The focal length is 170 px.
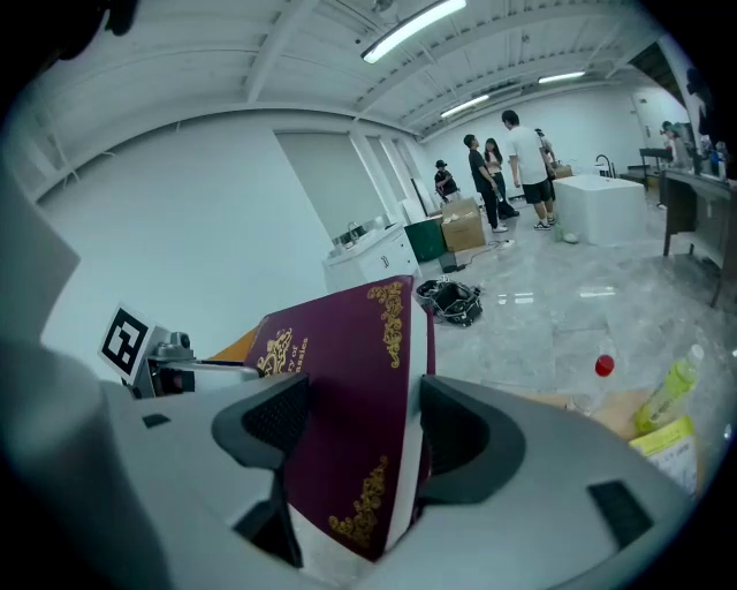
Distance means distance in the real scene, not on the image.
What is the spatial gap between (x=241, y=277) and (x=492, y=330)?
6.445 ft

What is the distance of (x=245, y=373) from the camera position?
129 mm

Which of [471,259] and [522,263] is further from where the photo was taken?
[471,259]

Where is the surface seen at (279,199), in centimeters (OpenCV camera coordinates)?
(-85.5, -90.5, 148.8)

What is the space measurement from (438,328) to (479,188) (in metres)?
2.478

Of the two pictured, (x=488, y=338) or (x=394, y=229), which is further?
(x=394, y=229)

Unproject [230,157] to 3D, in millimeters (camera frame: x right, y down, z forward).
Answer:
(-1265, -1260, 1123)

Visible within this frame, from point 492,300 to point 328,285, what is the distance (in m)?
1.583

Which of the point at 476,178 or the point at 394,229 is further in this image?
the point at 476,178

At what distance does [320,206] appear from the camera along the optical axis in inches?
78.96

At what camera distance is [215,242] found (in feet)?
3.632

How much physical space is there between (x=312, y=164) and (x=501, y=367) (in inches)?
111.20

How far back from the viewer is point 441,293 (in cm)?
145.6

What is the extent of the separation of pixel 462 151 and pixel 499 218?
2.509 meters

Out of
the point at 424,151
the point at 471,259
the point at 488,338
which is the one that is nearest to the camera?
the point at 488,338

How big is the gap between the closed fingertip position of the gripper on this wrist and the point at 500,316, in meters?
1.418

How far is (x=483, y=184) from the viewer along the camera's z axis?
214.8 centimetres

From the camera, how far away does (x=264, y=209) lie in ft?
4.546

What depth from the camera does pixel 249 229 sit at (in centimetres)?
129.7

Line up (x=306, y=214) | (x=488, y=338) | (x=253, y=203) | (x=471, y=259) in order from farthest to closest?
(x=471, y=259) > (x=306, y=214) > (x=253, y=203) > (x=488, y=338)

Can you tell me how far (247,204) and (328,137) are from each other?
6.216ft

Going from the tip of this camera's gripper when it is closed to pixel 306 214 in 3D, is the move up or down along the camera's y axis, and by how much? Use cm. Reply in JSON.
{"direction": "up", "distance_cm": 86.8}

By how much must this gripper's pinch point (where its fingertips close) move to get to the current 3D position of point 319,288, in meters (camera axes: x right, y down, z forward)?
(-0.476, -0.084, 1.656)

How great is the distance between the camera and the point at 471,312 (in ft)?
3.905

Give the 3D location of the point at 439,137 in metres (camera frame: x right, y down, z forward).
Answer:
(2.046, -4.297, 3.665)

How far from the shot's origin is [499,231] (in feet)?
7.618

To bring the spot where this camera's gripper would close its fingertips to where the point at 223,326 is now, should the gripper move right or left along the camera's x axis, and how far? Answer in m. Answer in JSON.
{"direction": "left", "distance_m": 1.112}
